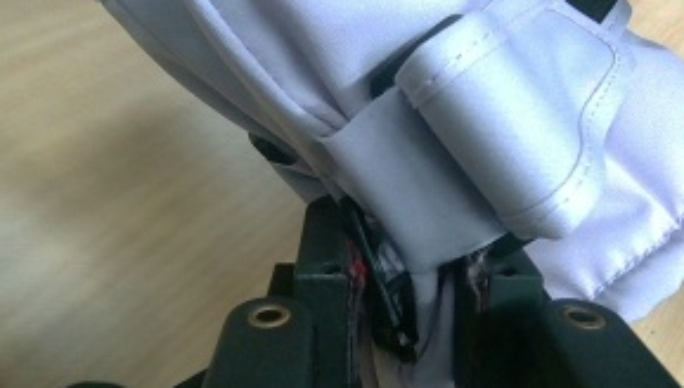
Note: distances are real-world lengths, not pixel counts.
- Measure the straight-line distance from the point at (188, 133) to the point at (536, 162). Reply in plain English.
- Measured in 3D, the distance from the point at (188, 133) to the point at (536, 162) is 18.1 cm.
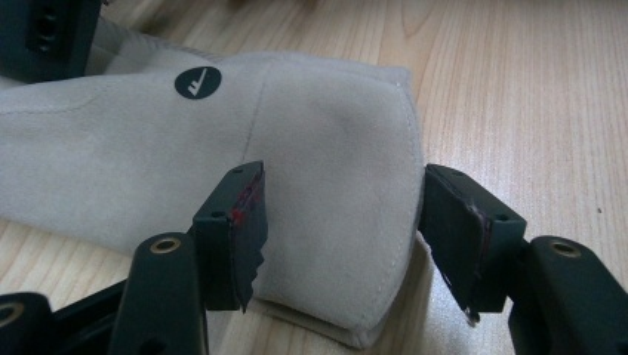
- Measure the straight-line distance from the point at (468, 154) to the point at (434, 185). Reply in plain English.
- Measured in 3D, the distance from the point at (468, 154) to the point at (434, 185) is 4.5 cm.
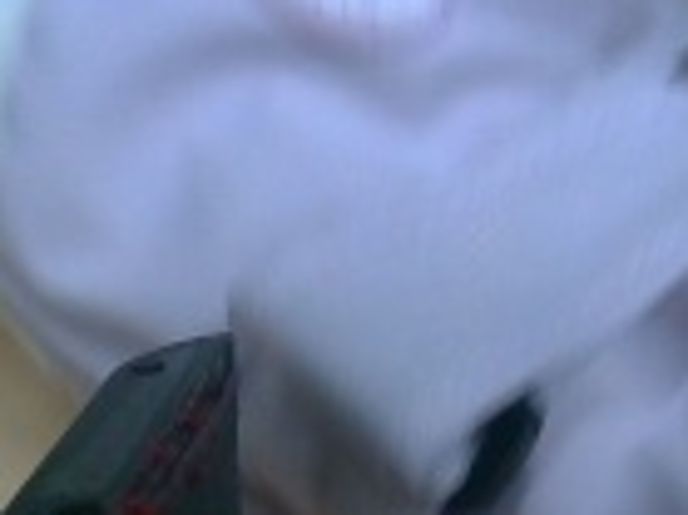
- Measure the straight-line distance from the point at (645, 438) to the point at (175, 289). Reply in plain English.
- Measured in 3D, the distance from the point at (645, 438) to the point at (175, 289) is 5.5 cm.
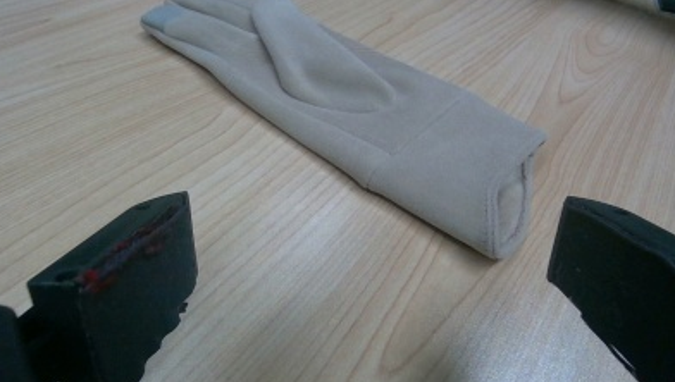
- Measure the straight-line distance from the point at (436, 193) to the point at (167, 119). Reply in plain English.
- Measured in 3D, the distance from the point at (436, 193) to the point at (167, 119) is 13.1 cm.
